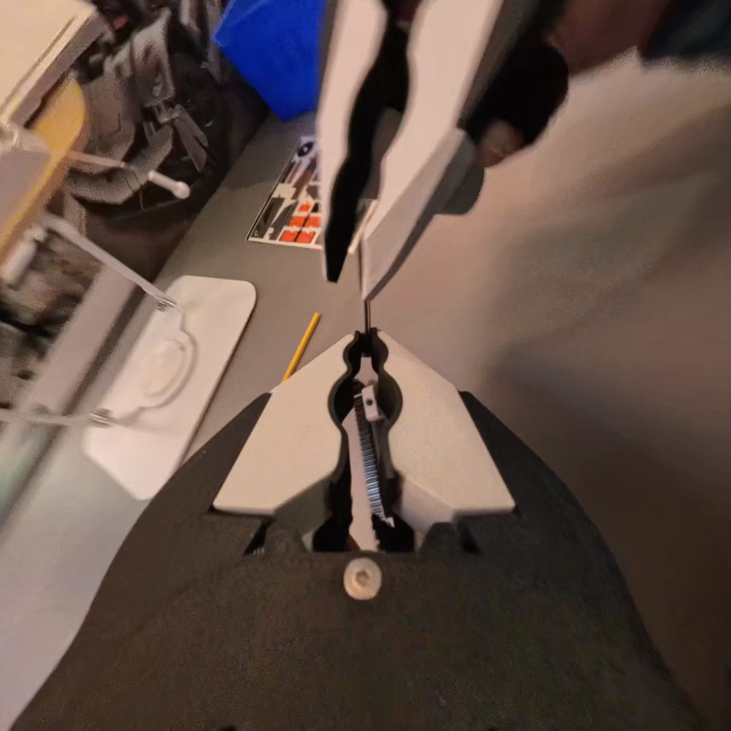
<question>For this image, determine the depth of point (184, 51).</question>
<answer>Close to 35.1 cm.</answer>
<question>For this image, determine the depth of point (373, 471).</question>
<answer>Close to 18.5 cm.</answer>
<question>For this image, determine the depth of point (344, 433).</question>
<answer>Close to 8.1 cm.</answer>
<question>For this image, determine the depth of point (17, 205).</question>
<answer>Close to 19.0 cm.</answer>
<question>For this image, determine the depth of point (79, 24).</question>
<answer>Close to 20.3 cm.</answer>
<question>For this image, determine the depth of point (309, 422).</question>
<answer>Close to 8.4 cm.</answer>
